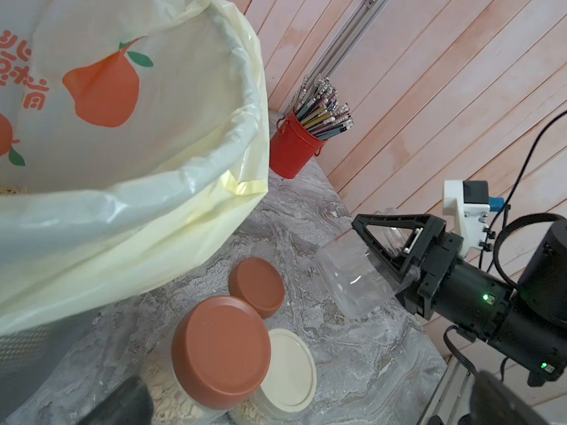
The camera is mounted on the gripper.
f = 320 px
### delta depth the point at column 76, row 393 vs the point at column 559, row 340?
0.048 meters

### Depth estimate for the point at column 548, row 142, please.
0.567 meters

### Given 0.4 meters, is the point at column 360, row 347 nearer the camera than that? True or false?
False

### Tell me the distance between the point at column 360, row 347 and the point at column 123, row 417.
0.495 meters

